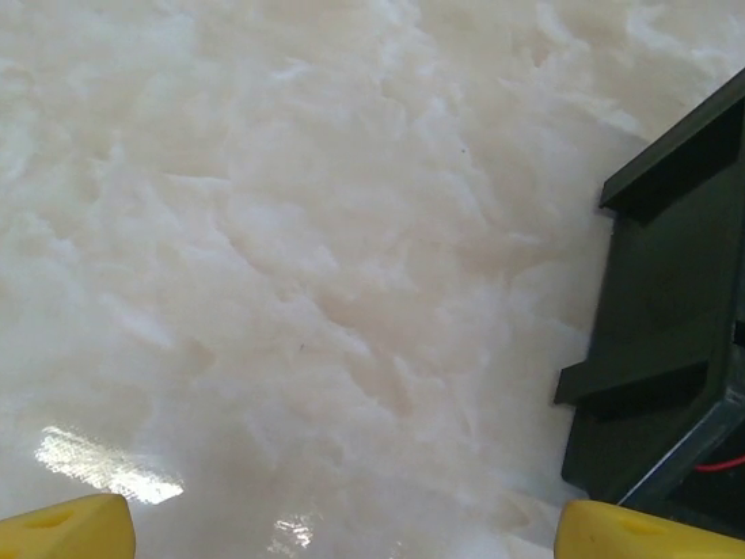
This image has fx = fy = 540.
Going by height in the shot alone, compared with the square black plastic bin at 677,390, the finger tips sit lower.
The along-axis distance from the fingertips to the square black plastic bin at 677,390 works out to 5.5 centimetres.
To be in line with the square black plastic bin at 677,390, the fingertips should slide 9.1 centimetres right.
